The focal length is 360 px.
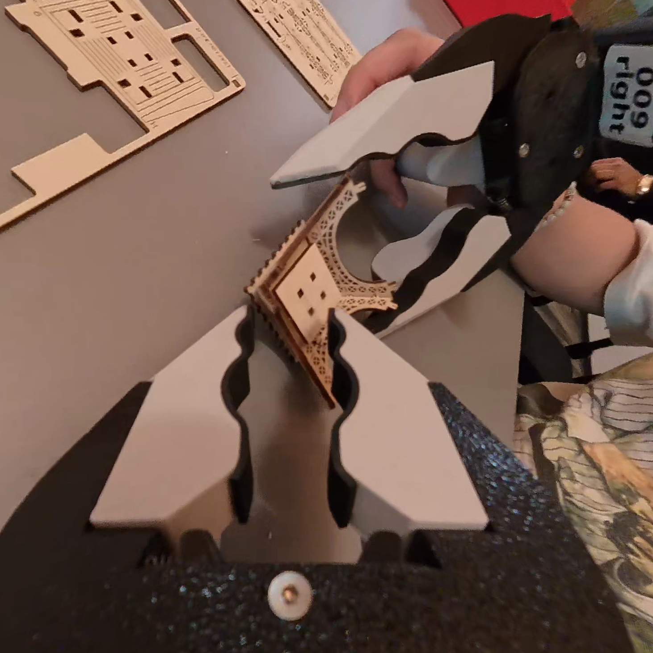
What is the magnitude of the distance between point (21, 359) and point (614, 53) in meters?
0.27

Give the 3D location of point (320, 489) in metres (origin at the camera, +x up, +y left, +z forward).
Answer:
(-0.075, 0.004, 0.159)

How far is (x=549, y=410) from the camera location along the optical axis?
1.229 feet

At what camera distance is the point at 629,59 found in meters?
0.17

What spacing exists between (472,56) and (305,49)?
0.15 m

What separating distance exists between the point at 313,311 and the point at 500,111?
0.418ft

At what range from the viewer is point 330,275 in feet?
0.54

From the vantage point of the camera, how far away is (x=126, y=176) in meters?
0.14

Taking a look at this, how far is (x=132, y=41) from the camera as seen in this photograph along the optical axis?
0.16m

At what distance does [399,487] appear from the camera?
69 millimetres

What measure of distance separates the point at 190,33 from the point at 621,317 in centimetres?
43.0

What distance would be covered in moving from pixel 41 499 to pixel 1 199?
4.17 inches

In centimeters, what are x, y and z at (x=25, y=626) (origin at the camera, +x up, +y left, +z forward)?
(-4.2, 4.2, 4.3)

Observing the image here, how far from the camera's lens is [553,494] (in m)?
0.28

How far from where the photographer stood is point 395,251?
0.23m

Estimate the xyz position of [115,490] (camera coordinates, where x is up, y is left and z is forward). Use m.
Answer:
(-0.031, 0.040, 0.062)

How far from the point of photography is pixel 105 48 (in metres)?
0.15
